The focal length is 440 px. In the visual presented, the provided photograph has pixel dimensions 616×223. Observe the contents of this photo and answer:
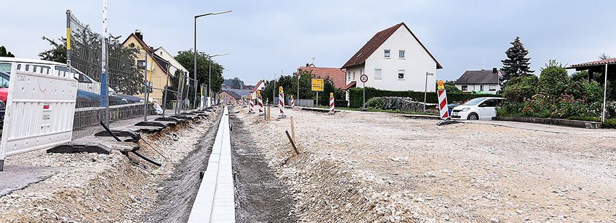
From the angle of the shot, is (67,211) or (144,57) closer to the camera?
(67,211)

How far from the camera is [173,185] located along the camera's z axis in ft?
22.7

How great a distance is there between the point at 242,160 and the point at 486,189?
224 inches

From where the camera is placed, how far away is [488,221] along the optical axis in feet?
12.0

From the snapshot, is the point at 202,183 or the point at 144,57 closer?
the point at 202,183

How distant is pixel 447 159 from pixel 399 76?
4469 cm

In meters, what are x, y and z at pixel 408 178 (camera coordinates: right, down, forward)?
(1.24, 0.82, 5.46)

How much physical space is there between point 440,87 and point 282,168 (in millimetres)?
9385

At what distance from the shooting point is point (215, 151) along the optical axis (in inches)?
362

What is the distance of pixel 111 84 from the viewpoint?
10.8 metres

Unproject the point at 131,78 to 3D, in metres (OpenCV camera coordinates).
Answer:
(-5.18, -0.98, 12.99)

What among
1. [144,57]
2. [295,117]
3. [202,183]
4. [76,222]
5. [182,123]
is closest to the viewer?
[76,222]

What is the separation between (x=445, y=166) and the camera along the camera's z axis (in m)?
6.33

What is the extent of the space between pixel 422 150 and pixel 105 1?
1061 cm

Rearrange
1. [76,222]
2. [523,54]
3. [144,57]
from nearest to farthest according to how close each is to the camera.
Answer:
[76,222], [144,57], [523,54]

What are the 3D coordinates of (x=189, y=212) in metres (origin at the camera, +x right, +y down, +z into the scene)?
(-1.28, 1.09, 4.79)

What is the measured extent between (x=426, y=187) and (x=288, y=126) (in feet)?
38.4

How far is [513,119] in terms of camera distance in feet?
57.8

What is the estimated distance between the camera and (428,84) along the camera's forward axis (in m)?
50.2

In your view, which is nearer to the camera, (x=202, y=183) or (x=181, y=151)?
(x=202, y=183)

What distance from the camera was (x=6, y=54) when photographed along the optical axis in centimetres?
3077

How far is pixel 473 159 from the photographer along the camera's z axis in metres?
7.05

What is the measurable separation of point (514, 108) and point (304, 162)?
47.2 feet
